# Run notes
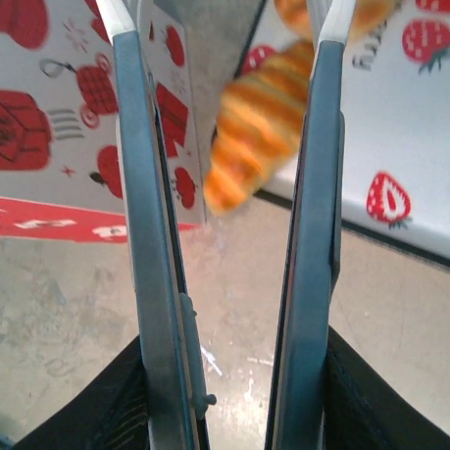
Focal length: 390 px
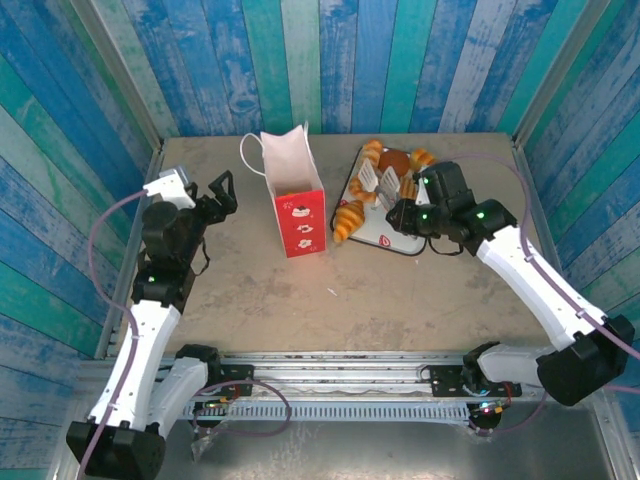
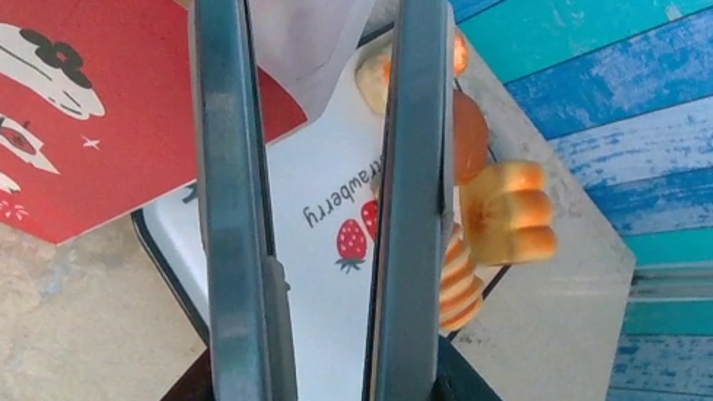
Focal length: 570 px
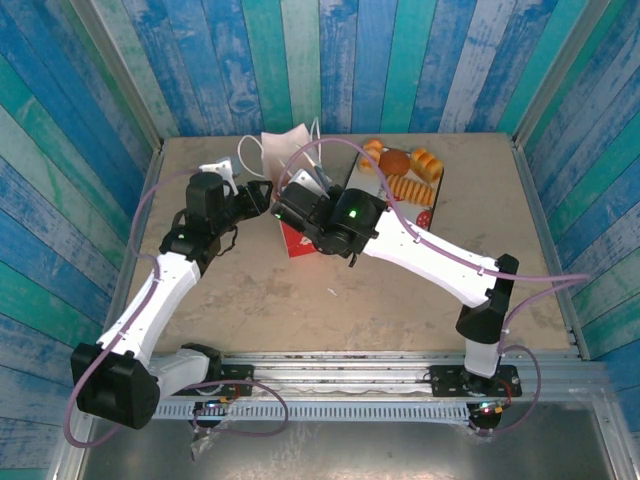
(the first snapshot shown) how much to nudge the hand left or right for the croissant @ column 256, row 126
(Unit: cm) right by 1.4 centimetres
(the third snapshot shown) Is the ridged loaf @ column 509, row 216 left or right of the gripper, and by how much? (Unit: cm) right by 16.1 centimetres
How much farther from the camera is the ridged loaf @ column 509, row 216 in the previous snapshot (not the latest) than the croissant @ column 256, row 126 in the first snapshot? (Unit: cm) 21.9 centimetres
